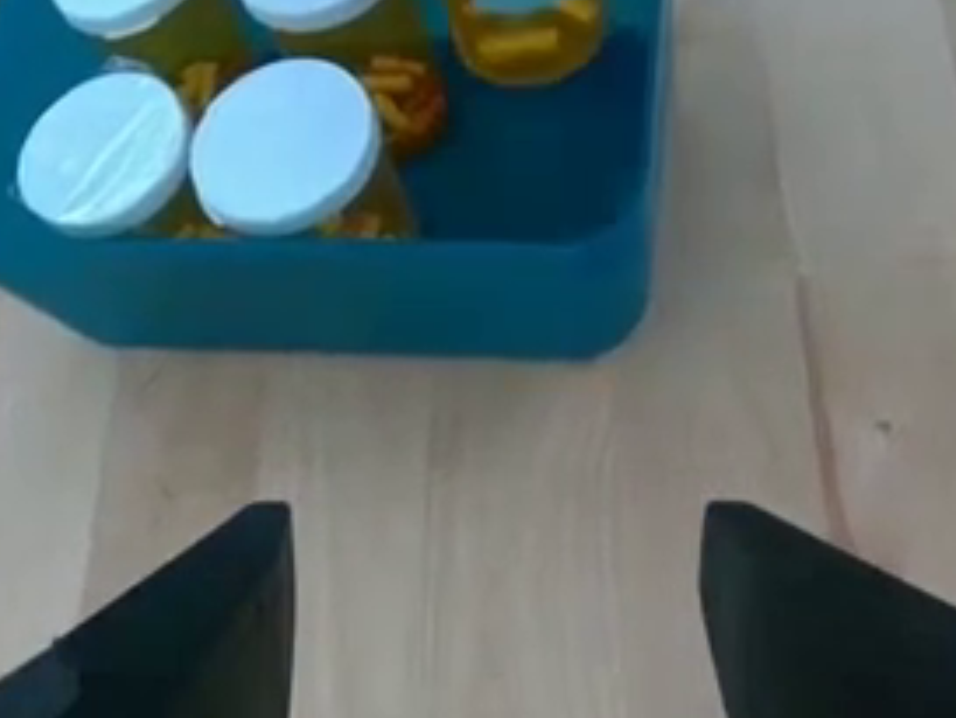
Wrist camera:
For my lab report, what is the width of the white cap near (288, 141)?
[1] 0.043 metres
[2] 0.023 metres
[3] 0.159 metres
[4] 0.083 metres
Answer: 1
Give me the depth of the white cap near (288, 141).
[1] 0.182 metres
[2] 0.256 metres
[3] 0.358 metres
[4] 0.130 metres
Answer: 2
